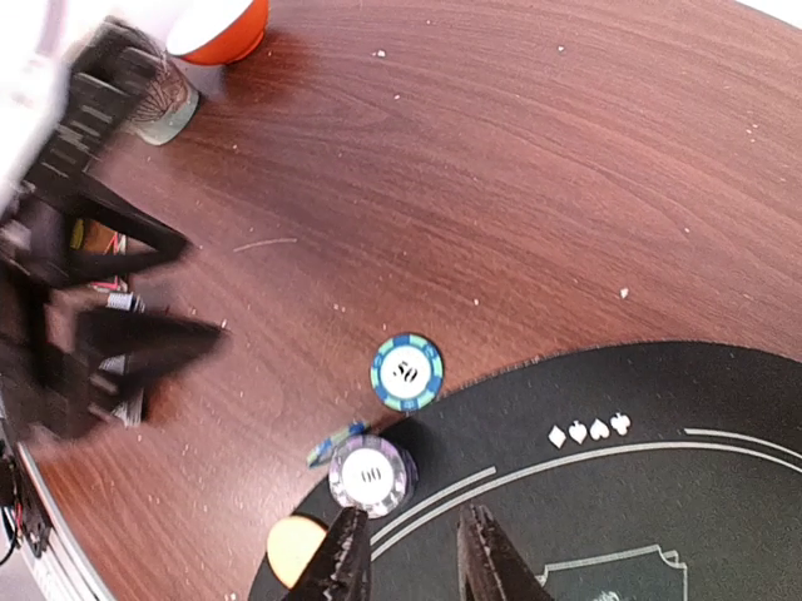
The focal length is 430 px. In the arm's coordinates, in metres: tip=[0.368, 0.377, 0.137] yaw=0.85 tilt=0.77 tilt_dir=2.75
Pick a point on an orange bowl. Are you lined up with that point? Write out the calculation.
Orange bowl: at (218, 31)
Going straight down, the gripper lands at: (485, 472)
Offset right in the picture ≈ -0.190 m
Offset up in the picture ≈ 0.343 m
Picture right, in the arm's axes = (cos(yaw), sin(yaw)) = (cos(0.85), sin(0.85)) = (0.660, 0.751)
Picture up, in the arm's axes = (-sin(yaw), cos(yaw)) = (-0.751, 0.660)
Move = offset right * picture right + offset up * picture up = -0.190 * (0.660, 0.751) + 0.343 * (-0.751, 0.660) = (-0.383, 0.084) m
New position = tip + move = (0.368, 0.377) + (-0.383, 0.084) = (-0.015, 0.461) m
Length of the move = sqrt((-0.383)^2 + 0.084^2) = 0.392 m
Lined up (within 0.02 m)? 0.392 >= 0.02, so no
